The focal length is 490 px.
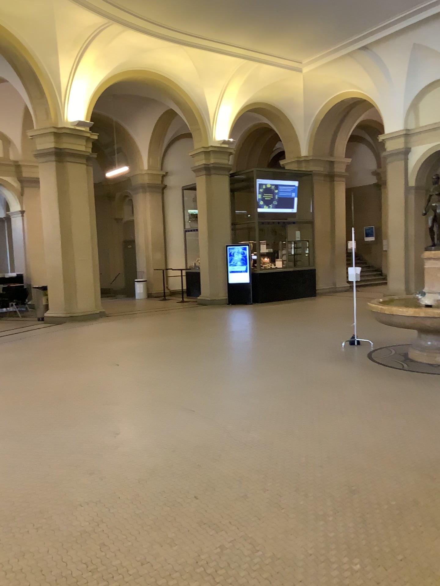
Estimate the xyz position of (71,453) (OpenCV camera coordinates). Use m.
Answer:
(-1.19, 1.34, 3.92)

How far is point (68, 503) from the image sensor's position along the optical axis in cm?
314

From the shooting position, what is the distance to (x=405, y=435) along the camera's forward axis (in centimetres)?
407

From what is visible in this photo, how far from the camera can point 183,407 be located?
16.1ft

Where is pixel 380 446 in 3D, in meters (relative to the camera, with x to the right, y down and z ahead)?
(1.28, 1.27, 3.86)

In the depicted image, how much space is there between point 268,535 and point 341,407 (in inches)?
88.3

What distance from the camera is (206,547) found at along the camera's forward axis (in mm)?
2645

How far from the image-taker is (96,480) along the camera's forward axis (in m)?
3.44

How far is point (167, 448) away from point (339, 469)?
136cm

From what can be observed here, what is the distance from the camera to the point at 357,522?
2.83 meters

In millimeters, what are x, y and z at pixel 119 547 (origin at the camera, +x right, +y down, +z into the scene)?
(-548, 1431, 2674)

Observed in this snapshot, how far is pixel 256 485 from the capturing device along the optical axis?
330 centimetres

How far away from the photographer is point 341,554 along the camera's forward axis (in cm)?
255

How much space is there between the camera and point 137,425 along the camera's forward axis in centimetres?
447
